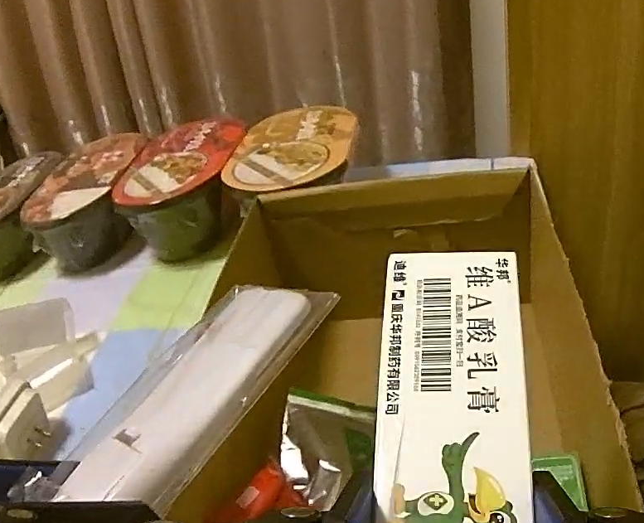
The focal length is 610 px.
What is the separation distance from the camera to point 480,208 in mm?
452

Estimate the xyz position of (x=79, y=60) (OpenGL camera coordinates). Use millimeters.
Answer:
(-682, 559, -1580)

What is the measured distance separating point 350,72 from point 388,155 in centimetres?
24.9

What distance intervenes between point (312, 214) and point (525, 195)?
15.9cm

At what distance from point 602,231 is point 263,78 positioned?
110.2 centimetres

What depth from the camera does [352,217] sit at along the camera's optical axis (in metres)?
0.47

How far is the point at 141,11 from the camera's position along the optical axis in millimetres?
1456

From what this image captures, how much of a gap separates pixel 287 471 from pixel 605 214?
22.57 inches

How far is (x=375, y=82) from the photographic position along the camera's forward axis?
155.6 cm

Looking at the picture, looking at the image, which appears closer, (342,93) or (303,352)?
(303,352)

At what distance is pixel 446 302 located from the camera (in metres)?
0.14

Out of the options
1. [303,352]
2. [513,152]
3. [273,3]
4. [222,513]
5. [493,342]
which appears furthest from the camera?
[273,3]

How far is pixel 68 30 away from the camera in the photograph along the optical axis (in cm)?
151.9

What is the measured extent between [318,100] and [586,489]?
1425 mm

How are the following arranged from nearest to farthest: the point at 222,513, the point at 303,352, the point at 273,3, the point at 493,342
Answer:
the point at 493,342 → the point at 222,513 → the point at 303,352 → the point at 273,3

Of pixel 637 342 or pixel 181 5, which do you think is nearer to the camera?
pixel 637 342

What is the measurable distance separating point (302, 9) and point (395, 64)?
0.896ft

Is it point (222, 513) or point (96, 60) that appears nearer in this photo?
point (222, 513)

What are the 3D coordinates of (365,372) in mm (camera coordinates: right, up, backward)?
(33, -85, -477)

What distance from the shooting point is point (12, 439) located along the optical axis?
1.437 ft

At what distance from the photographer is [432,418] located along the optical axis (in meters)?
0.12

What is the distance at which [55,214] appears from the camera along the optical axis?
0.64 metres

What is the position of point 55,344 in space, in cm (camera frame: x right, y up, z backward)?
(-26.4, -7.2, -57.2)
